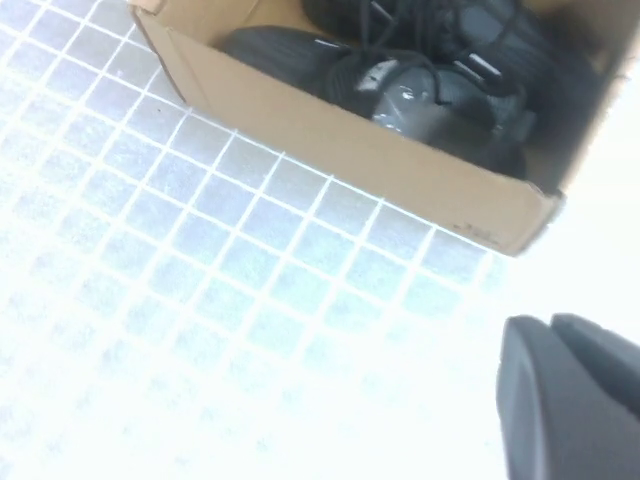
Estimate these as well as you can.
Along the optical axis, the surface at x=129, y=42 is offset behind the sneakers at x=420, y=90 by 102 mm.
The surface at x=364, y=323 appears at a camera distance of 469 mm.
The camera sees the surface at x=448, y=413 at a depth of 443 mm.
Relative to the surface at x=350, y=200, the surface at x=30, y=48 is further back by 79 mm.
